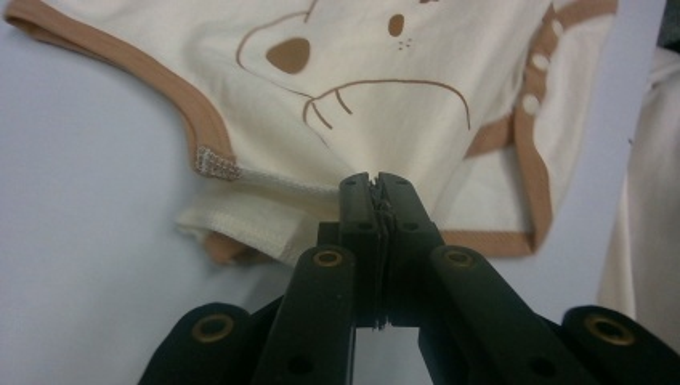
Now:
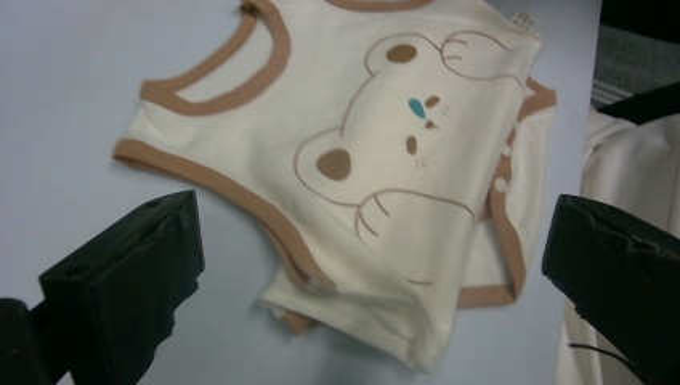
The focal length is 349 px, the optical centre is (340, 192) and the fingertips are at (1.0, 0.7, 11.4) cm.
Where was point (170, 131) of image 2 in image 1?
[89, 1]
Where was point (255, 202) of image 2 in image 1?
[175, 84]
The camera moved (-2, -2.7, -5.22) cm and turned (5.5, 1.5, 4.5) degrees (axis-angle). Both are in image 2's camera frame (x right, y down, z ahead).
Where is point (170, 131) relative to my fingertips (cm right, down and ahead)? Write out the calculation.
In image 1: (89, 1)
Lens distortion: small
Without the rotation = (89, 1) rotated by (-5.5, -1.5, -4.5) degrees = (74, 59)
Disparity in x = 74 - 170 = -96 px
Pixels from centre = 74 - 340 = -266 px
Depth = (focal length * move right - pixels from centre * move ahead) / disparity = (349 * (-2) - (-266) * (-5.22)) / (-96) = (-698 - 1388.52) / (-96) = -2086.52 / (-96) = 21.7 cm
Right of the camera = (x - centre x) * depth / focal length = (170 - 340) * 21.7 / 349 = -10.6 cm
Down from the camera = (y - centre y) * depth / focal length = (131 - 192) * 21.7 / 349 = -3.8 cm
Offset = (right, down, depth) - fingertips = (-10.6, -3.8, 21.7) - (1.0, 0.7, 11.4) = (-11.6, -4.5, 10.3) cm
Would the fingertips close on that exact spot? no
